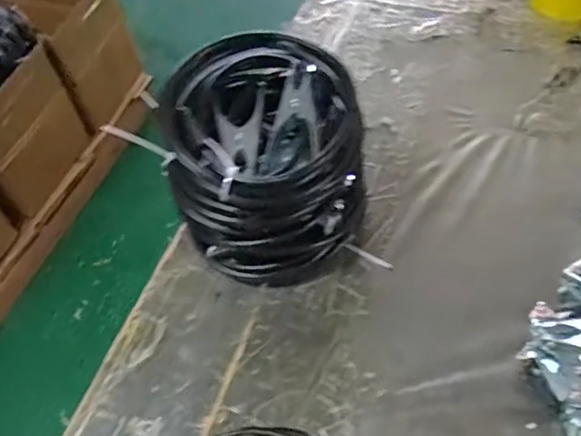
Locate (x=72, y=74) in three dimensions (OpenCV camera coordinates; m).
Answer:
(-0.531, -0.350, 1.346)

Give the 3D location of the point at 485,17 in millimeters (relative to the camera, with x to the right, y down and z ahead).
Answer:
(291, -300, 837)

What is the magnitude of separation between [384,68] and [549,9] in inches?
11.25

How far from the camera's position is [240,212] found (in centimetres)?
51.4

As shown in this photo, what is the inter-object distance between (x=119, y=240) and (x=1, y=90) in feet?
1.61

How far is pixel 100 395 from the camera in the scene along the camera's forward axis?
541 millimetres

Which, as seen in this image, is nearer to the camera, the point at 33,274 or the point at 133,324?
the point at 133,324

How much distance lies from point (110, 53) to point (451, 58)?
40.87 inches

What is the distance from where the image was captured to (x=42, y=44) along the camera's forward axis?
1296 millimetres

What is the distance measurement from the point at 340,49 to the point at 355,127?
1.087 feet

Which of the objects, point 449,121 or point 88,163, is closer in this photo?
point 449,121

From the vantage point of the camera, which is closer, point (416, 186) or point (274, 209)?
point (274, 209)

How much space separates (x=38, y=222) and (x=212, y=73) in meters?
1.08

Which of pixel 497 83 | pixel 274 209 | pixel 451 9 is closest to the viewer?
pixel 274 209

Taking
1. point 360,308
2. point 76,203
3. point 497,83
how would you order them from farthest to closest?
point 76,203, point 497,83, point 360,308

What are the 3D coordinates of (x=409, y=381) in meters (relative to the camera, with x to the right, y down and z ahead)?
(0.113, 0.155, 0.531)

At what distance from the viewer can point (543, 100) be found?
2.413ft

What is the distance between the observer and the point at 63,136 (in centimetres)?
144.0

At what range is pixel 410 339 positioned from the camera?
557 mm

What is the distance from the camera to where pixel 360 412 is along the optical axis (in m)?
0.51

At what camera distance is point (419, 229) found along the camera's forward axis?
0.64 meters

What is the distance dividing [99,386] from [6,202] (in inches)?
37.52

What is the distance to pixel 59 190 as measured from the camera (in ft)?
4.89
